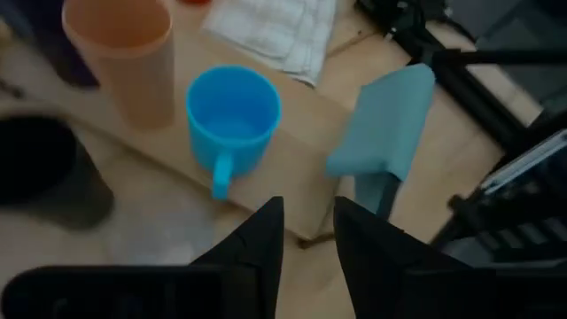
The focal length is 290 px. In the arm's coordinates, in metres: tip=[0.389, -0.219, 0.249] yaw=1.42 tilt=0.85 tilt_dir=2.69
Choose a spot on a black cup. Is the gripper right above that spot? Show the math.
Black cup: pixel (54, 189)
Going straight down, the gripper lands at: (223, 271)
Gap right in the picture ~ -0.137 m
Gap up in the picture ~ 0.039 m
Picture right, in the arm's axes = (cos(yaw), sin(yaw)) = (cos(1.42), sin(1.42)) = (0.150, 0.989)
Picture up, in the arm's axes = (-sin(yaw), cos(yaw)) = (-0.989, 0.150)
Move = gap right * picture right + gap up * picture up = -0.137 * (0.150, 0.989) + 0.039 * (-0.989, 0.150) = (-0.059, -0.130) m
Goal = tip + move = (0.389, -0.219) + (-0.059, -0.130) = (0.330, -0.349) m
Length of the move = sqrt((-0.059)**2 + (-0.130)**2) = 0.143 m
Lined up (within 0.02 m)? 0.143 >= 0.02, so no
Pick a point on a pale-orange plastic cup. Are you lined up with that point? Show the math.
Pale-orange plastic cup: pixel (117, 29)
Going straight down, the gripper lands at: (223, 271)
Gap right in the picture ~ -0.129 m
Gap up in the picture ~ 0.183 m
Picture right, in the arm's axes = (cos(yaw), sin(yaw)) = (cos(1.42), sin(1.42)) = (0.150, 0.989)
Picture up, in the arm's axes = (-sin(yaw), cos(yaw)) = (-0.989, 0.150)
Move = gap right * picture right + gap up * picture up = -0.129 * (0.150, 0.989) + 0.183 * (-0.989, 0.150) = (-0.200, -0.100) m
Goal = tip + move = (0.389, -0.219) + (-0.200, -0.100) = (0.189, -0.319) m
Length of the move = sqrt((-0.200)**2 + (-0.100)**2) = 0.224 m
Lined up (within 0.02 m)? 0.224 >= 0.02, so no
